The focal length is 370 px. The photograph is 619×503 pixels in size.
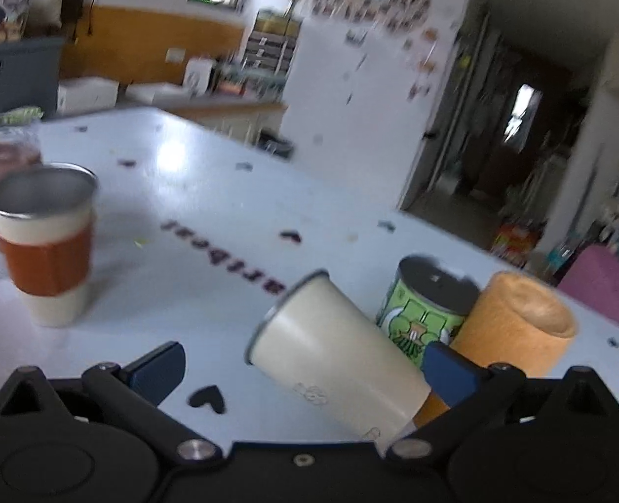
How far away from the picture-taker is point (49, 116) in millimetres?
1247

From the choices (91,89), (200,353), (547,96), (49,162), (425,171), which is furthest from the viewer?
(547,96)

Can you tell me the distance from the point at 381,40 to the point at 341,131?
2.419ft

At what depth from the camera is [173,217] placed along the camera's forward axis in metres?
0.397

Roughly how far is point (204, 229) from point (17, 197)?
0.733 feet

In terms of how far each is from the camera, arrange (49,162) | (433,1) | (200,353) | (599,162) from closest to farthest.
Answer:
(200,353), (49,162), (599,162), (433,1)

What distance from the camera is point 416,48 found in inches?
82.49

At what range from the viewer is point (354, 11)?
2.187 meters

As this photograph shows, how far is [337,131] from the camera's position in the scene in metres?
2.582

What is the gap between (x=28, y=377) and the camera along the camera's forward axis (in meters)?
0.067

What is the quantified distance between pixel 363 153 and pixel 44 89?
2.067m

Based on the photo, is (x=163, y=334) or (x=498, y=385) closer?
(x=498, y=385)

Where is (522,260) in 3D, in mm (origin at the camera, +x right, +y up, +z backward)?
(1444, -58, -2190)

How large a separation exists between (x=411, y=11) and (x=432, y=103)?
671 millimetres

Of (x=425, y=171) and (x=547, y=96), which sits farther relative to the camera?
(x=547, y=96)

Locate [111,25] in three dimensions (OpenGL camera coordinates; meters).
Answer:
(-1.176, 1.348, -1.651)

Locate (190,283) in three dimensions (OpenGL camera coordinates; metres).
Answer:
(-0.104, -0.028, -0.309)

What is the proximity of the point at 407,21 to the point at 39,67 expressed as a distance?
2.182 m

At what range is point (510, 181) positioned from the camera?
3847 mm

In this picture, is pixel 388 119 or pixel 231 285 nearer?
pixel 231 285

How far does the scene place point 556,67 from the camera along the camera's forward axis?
3101mm

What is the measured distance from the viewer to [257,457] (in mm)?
53

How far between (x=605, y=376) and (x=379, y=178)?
2.330 meters
